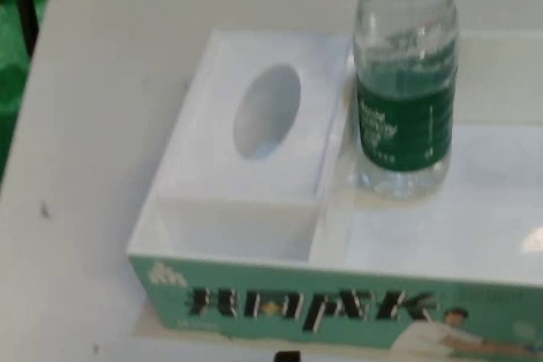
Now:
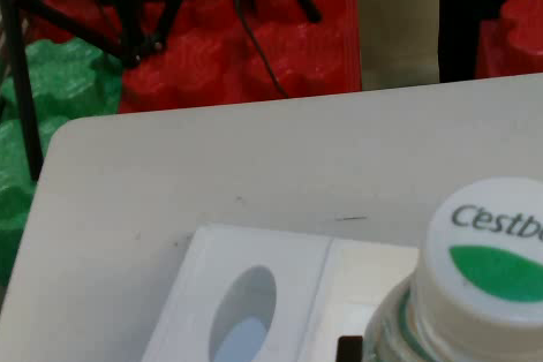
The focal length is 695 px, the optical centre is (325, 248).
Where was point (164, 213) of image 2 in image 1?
[170, 60]
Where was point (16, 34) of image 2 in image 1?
out of view
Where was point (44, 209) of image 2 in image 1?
[45, 65]
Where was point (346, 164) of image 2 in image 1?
[356, 2]
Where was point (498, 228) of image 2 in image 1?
out of view
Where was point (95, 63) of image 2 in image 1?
out of view
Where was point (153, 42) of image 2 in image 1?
out of view
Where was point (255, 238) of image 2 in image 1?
[273, 40]
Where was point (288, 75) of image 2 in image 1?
out of view
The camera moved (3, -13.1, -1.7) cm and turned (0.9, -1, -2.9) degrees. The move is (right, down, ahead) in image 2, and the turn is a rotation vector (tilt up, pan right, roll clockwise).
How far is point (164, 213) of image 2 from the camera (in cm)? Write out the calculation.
Match in image 1: (170, 60)
Lens distortion: small
Without the rotation = (170, 60) rotated by (-0.9, 1, 2.9) degrees = (193, 65)
Shift in y = 65 − 213 = -148 px
Pixels from centre = 65 − 248 = -183 px
Depth = (focal length × move down − pixels from centre × move ahead) / shift = (695 × (-13.1) − (-183) × (-1.7)) / (-148) = (-9104.5 − 311.1) / (-148) = -9415.6 / (-148) = 63.6 cm
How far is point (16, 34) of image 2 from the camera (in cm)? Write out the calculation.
Match in image 1: out of view, so can't triangulate
Depth by eye ≈ 65.8 cm
